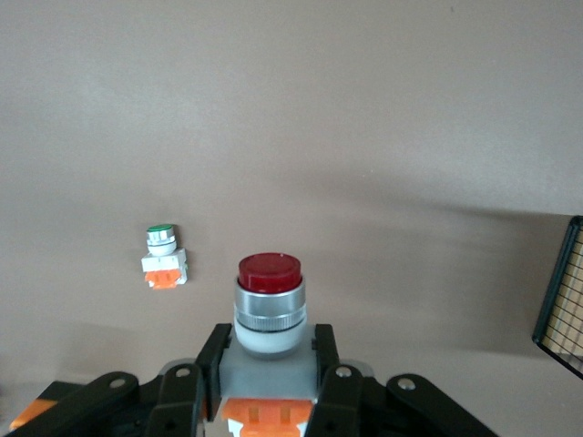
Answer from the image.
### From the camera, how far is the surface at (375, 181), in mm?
375

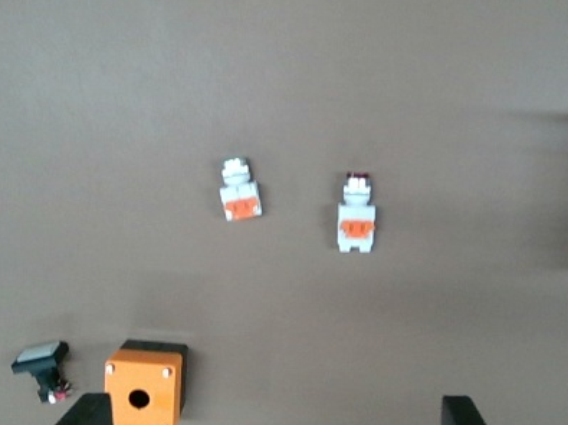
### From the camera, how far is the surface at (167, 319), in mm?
626

